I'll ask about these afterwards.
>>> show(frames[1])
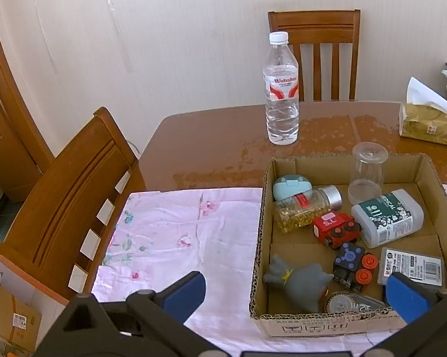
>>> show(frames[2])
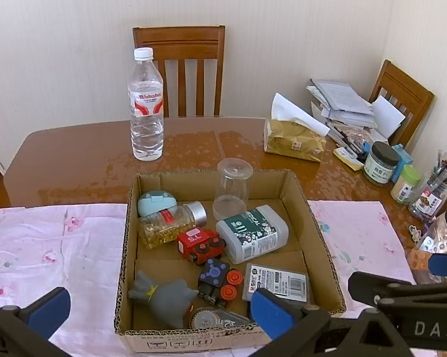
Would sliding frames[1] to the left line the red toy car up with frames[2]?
yes
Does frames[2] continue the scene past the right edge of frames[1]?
yes
